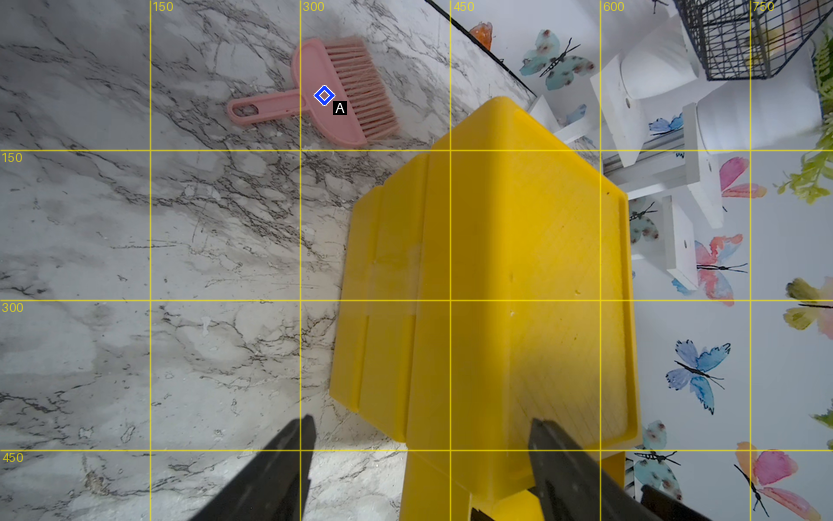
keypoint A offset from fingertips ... left: 11.0 cm, up: 10.0 cm and forward: 32.0 cm
